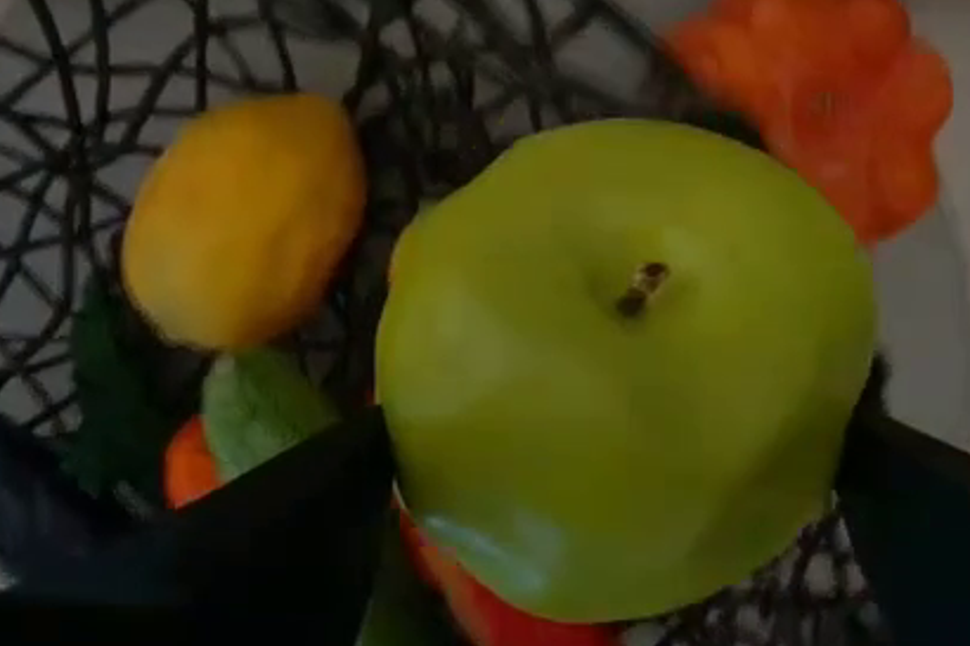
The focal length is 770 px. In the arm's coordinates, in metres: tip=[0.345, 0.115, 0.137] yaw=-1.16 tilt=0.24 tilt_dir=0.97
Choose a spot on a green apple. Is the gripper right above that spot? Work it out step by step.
Green apple: at (623, 360)
Spot straight below the gripper: (627, 451)
Offset right in the image ≈ 0.001 m
Offset up in the image ≈ 0.017 m
Image right, in the arm's axes = (cos(yaw), sin(yaw)) = (cos(-1.16), sin(-1.16)) = (0.399, -0.917)
Image up, in the arm's axes = (-sin(yaw), cos(yaw)) = (0.917, 0.399)
Move = offset right · image right + offset up · image up = 0.001 · (0.399, -0.917) + 0.017 · (0.917, 0.399) = (0.016, 0.006) m
Target = tip + move = (0.345, 0.115) + (0.016, 0.006) = (0.361, 0.121) m
Distance to move = √(0.016² + 0.006²) = 0.017 m
Lined up (within 0.02 m)? 0.017 < 0.02, so yes
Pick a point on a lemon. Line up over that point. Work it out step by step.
Lemon: at (240, 218)
Spot straight below the gripper: (627, 451)
Offset right in the image ≈ -0.104 m
Offset up in the image ≈ 0.032 m
Image right, in the arm's axes = (cos(yaw), sin(yaw)) = (cos(-1.16), sin(-1.16)) = (0.399, -0.917)
Image up, in the arm's axes = (-sin(yaw), cos(yaw)) = (0.917, 0.399)
Move = offset right · image right + offset up · image up = -0.104 · (0.399, -0.917) + 0.032 · (0.917, 0.399) = (-0.012, 0.108) m
Target = tip + move = (0.345, 0.115) + (-0.012, 0.108) = (0.333, 0.223) m
Distance to move = √((-0.012)² + 0.108²) = 0.109 m
Already lined up (within 0.02 m)? 0.109 ≥ 0.02, so no
